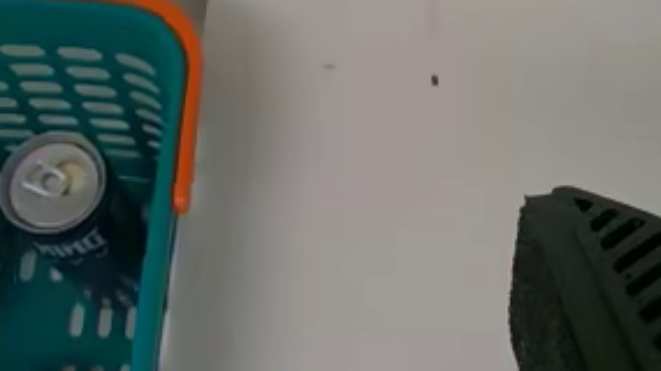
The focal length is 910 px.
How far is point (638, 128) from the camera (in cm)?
47.2
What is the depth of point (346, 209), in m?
0.459
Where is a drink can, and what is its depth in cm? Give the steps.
Position in the image: (63, 198)
Edge pixels: (41, 254), (117, 183)
Apparent span = sqrt((117 - 41)^2 + (254 - 183)^2) = 104 px
Real span: about 5.3 cm
Distance = focal length * real span / apparent span = 910 * 5.3 / 104 = 46.4 cm
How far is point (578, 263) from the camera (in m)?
0.103
